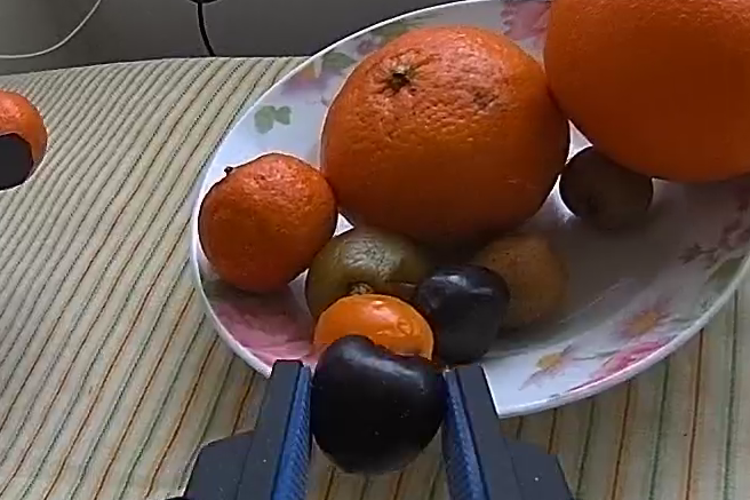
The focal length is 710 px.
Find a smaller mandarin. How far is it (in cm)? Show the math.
Pixel: (266, 222)
Opposite edges: (216, 276), (314, 166)
Apparent size = sqrt((314 - 216)**2 + (276 - 166)**2) = 147 px
Real size ~ 4.1 cm
Depth = focal length * real size / apparent size = 710 * 4.1 / 147 = 19.8 cm
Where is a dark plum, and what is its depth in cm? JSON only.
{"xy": [375, 399], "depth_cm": 11.5}
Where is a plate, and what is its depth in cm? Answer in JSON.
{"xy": [661, 296], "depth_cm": 16.7}
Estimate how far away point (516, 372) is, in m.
0.164
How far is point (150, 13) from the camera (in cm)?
55.2
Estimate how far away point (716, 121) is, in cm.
15.2
